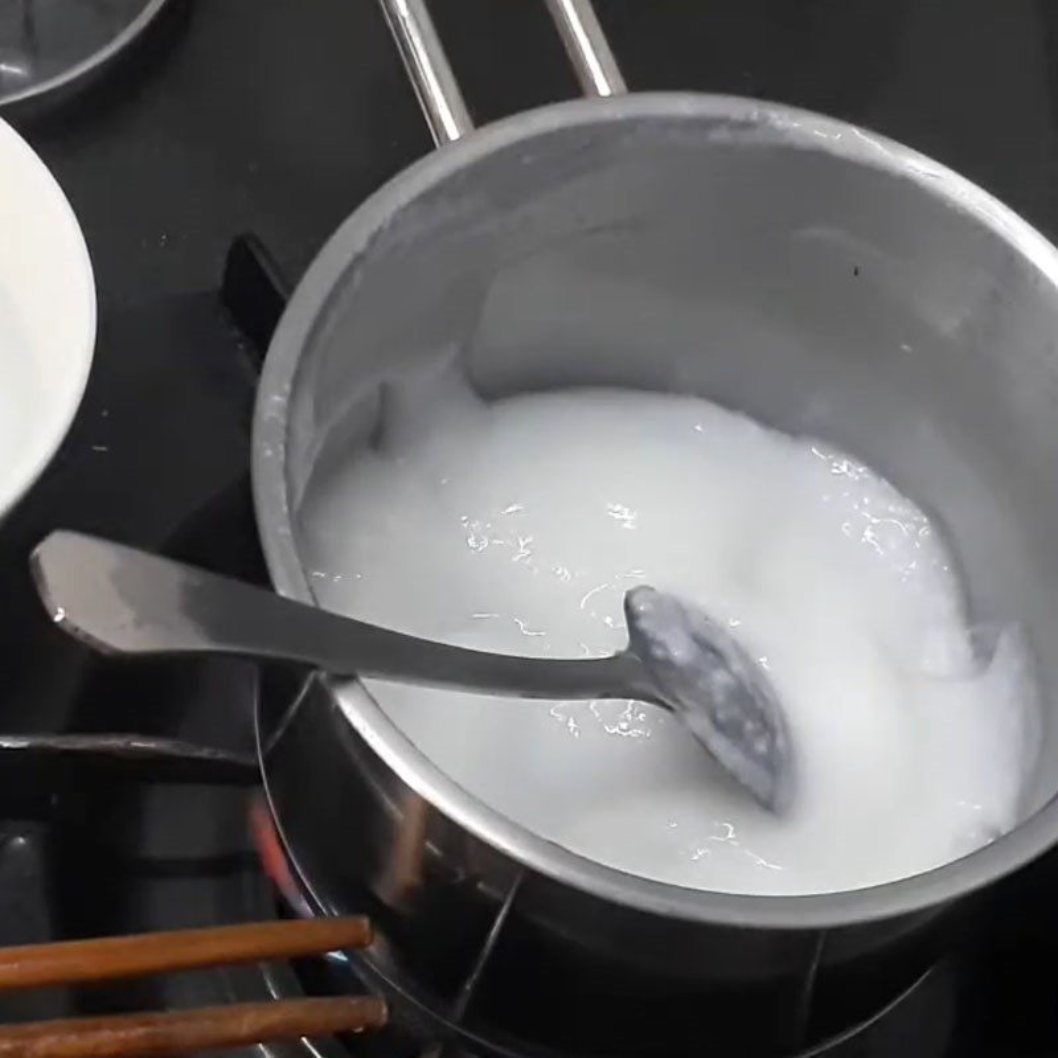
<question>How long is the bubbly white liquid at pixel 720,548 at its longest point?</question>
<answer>16.2 cm.</answer>
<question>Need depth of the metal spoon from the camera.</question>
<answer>45.1 cm.</answer>
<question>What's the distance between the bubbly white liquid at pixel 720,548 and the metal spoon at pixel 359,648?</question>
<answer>14.3 cm.</answer>
